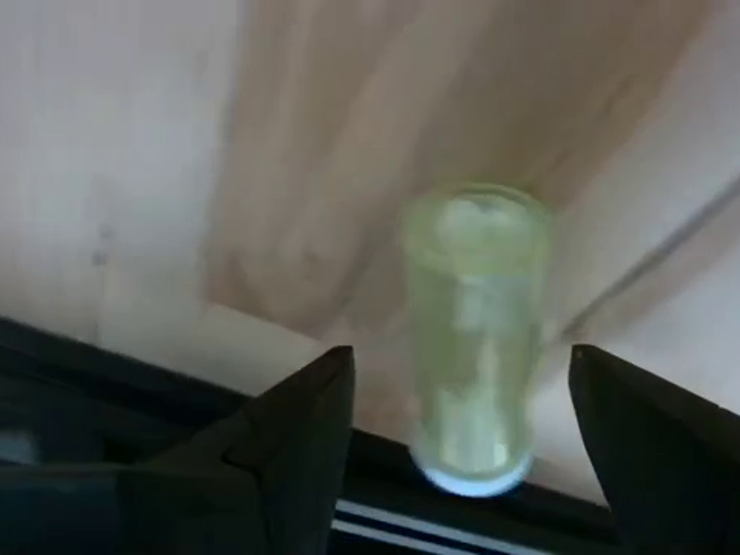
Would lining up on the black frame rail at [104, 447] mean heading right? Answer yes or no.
no
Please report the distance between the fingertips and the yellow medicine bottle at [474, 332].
roughly 14mm
